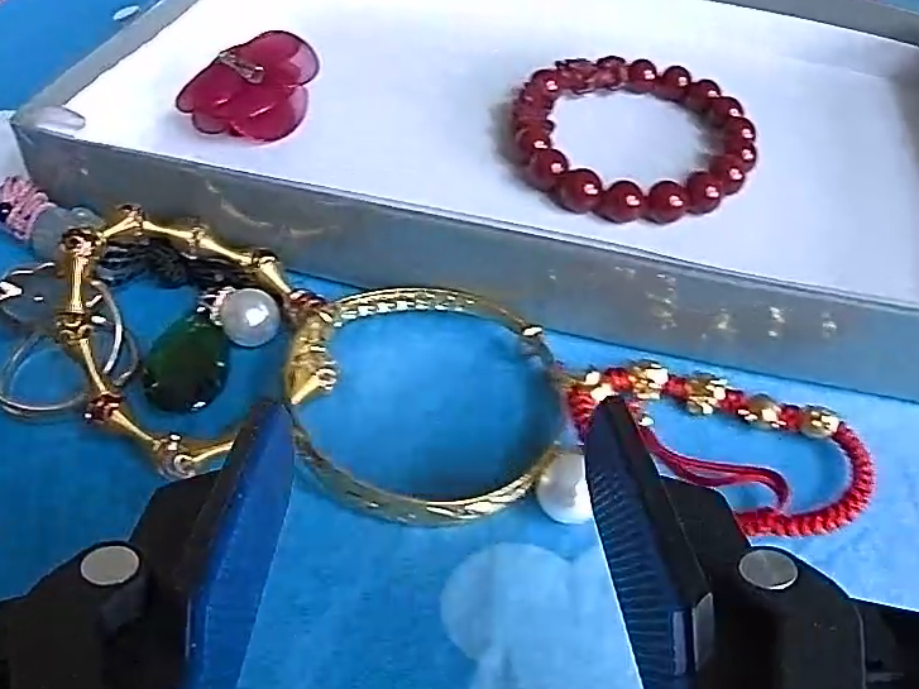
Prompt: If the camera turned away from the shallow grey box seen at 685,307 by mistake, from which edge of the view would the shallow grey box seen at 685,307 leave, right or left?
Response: Right

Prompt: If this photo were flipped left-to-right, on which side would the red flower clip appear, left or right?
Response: Right

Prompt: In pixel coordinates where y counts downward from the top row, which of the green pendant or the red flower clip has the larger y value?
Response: The green pendant

